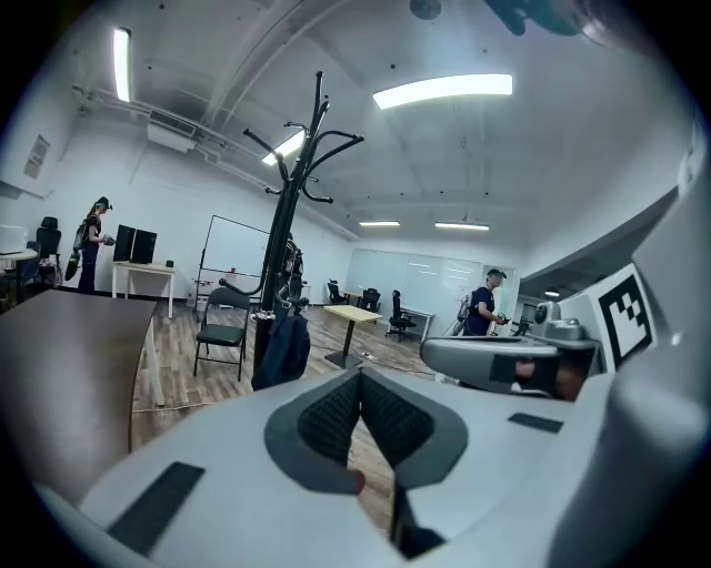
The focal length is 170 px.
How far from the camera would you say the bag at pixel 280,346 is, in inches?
It's 13.7 inches away.
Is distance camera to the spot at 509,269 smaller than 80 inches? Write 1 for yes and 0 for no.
0
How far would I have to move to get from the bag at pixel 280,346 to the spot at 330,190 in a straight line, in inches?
My estimate is 199.7 inches.
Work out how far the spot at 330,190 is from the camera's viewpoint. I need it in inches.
Estimated at 177.0 inches.
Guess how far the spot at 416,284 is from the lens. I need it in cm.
The spot at 416,284 sits about 447.9 centimeters away.
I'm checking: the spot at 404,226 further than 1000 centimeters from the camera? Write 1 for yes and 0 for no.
0
